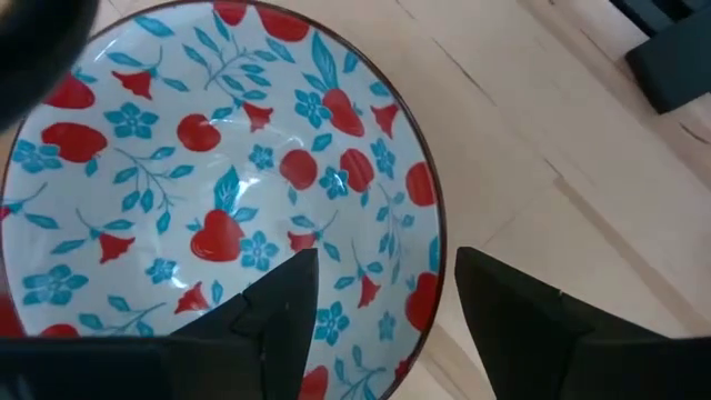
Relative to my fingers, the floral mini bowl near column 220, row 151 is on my left.
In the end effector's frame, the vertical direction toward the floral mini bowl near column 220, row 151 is up.
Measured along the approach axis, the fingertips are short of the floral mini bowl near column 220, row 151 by 34 mm.
